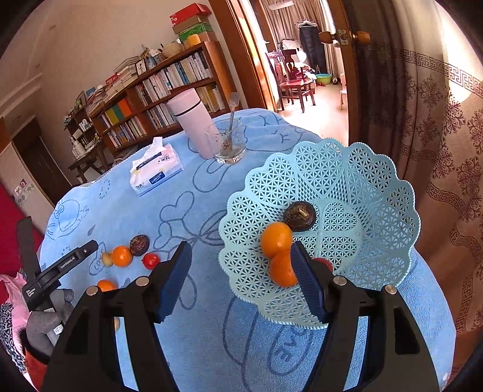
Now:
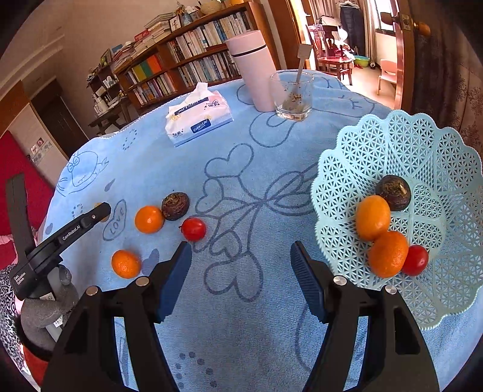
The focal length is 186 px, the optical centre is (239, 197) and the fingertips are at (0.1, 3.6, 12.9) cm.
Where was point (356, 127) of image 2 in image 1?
[263, 168]
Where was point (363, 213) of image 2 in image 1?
[264, 237]
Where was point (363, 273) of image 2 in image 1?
[267, 284]
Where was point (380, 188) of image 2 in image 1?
[285, 214]
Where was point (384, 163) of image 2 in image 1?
[295, 191]
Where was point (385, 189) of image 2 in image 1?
[287, 215]
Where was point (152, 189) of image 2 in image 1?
[123, 232]
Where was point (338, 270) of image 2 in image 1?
[237, 282]
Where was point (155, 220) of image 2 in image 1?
[126, 256]
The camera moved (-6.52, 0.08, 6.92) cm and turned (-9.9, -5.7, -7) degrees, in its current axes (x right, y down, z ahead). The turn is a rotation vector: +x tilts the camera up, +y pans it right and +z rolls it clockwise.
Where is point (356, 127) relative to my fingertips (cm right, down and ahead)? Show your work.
In image 1: (263, 168)
Lens distortion: too large to triangulate
Depth ~ 16.4 cm
Right of the camera ~ 12.8 cm
Down from the camera ~ -7.7 cm
Offset = (right, down, depth) - fingertips = (12.8, -7.7, 16.4) - (0.1, 3.6, 12.9) = (12.7, -11.3, 3.5) cm
Is that point where the fingertips would close? no
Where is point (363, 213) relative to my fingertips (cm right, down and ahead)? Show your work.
In image 1: (264, 237)
Lens distortion: too large to triangulate
Depth ~ 13.9 cm
Right of the camera ~ 11.0 cm
Down from the camera ~ 1.4 cm
Offset = (right, down, depth) - fingertips = (11.0, 1.4, 13.9) - (0.1, 3.6, 12.9) = (10.9, -2.2, 1.0) cm
Is that point where the fingertips would close? no
